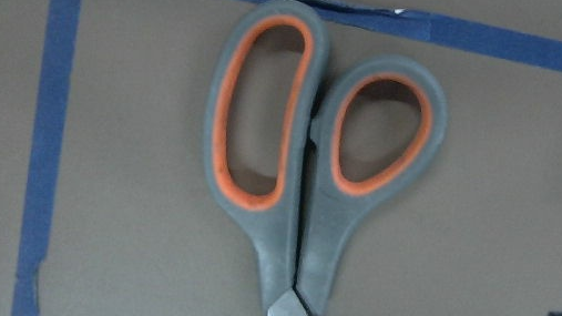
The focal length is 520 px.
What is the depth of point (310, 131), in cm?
17.2
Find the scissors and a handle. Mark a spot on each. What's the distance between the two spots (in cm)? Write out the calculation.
Scissors: at (295, 282), depth ≈ 18.1 cm
Handle: at (268, 216), depth ≈ 17.3 cm
Offset across the image ≈ 2.6 cm
Depth offset = 18.1 − 17.3 = 0.8 cm
Distance = √(offset across the image² + depth offset²) = √(2.6² + 0.8²) = 2.7 cm
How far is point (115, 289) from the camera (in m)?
0.184
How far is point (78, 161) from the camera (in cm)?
17.6
